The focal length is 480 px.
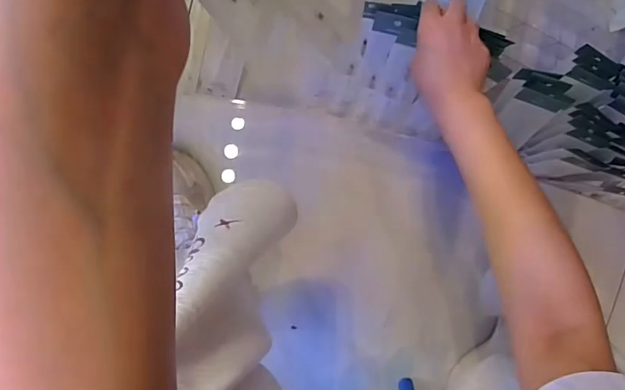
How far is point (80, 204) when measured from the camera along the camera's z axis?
0.082 m

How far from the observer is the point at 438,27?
0.400 meters

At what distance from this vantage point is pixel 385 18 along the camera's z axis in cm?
48.2

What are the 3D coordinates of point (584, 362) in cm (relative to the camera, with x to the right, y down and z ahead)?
(17.1, 9.4, 24.6)

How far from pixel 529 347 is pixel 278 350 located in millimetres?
444

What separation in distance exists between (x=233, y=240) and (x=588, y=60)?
45.9 cm

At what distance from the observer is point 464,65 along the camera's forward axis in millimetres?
384

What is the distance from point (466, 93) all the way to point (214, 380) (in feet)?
0.965

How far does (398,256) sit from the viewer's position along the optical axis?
2.192 ft

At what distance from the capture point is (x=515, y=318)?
0.308 m

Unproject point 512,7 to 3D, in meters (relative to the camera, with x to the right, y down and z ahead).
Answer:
(0.295, -0.286, 0.623)

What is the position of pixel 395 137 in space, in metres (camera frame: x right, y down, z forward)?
(0.112, -0.079, 0.638)

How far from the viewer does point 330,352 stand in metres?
0.673

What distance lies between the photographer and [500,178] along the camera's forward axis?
0.340 metres

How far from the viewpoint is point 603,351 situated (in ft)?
0.815
